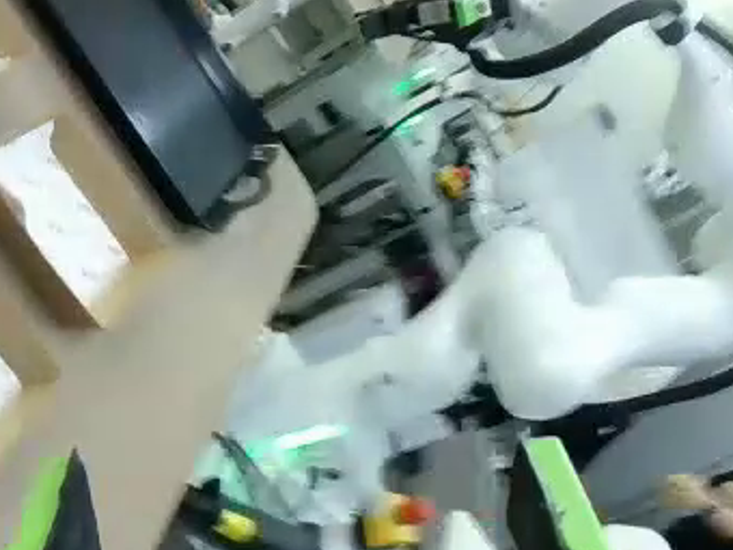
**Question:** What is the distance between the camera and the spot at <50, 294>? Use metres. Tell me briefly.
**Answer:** About 0.495 m from the camera.

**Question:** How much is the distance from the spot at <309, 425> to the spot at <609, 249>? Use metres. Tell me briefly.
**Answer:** roughly 2.035 m

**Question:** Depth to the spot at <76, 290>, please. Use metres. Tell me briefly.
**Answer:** 0.534 m or so.

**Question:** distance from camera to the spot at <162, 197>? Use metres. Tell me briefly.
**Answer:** I'd say 0.686 m.

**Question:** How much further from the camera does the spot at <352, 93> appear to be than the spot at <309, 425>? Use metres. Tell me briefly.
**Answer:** It's 1.458 m farther away.

